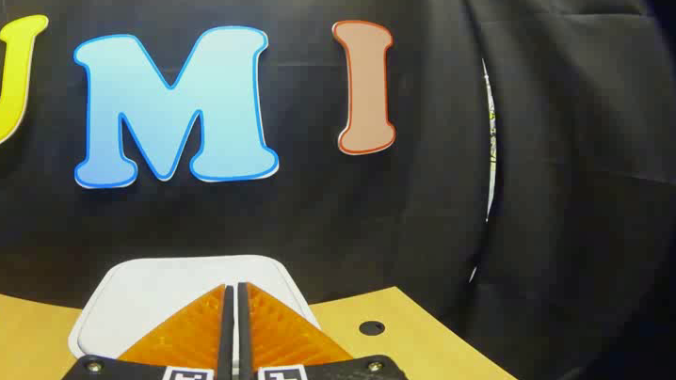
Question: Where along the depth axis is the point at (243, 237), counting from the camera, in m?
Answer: Approximately 0.524 meters.

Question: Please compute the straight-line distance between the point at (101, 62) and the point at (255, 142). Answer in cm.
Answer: Approximately 31.2 centimeters.

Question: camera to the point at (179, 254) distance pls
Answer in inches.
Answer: Approximately 18.8 inches.

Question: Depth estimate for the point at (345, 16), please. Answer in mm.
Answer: Approximately 522 millimeters.

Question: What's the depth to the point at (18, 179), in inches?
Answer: Approximately 12.0 inches.

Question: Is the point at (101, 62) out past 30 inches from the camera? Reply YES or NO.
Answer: NO.

